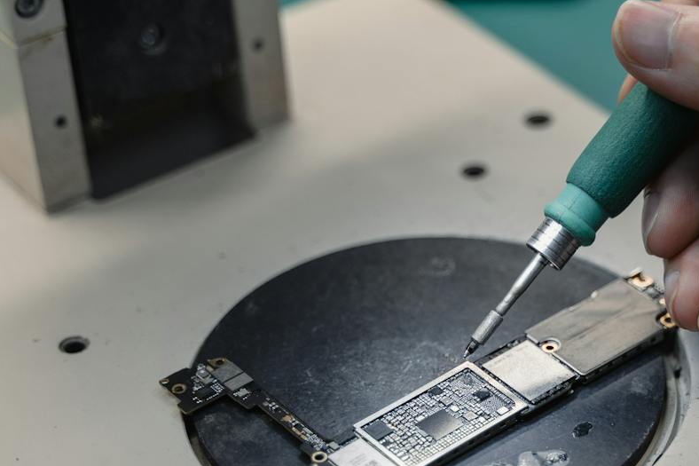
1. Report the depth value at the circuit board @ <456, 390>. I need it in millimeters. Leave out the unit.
488
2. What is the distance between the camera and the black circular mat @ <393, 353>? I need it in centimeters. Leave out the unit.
49.8
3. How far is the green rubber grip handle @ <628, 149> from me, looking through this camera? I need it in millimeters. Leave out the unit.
504
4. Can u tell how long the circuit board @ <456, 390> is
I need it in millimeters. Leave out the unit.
95
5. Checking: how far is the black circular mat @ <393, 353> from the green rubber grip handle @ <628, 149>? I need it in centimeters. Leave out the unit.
6.2
